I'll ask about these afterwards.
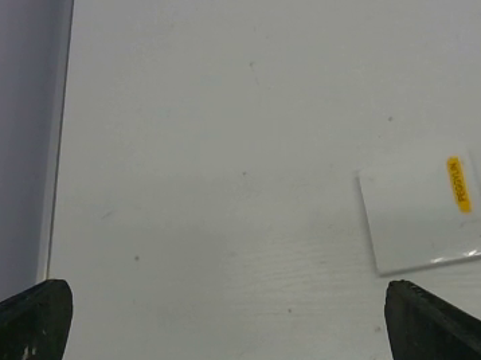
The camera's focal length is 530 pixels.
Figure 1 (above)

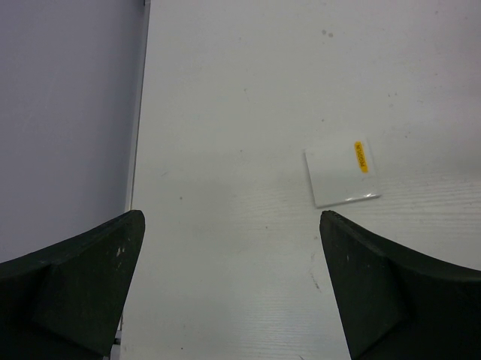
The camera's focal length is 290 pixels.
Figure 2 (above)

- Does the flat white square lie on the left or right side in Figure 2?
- right
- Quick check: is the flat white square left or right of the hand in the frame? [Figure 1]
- right
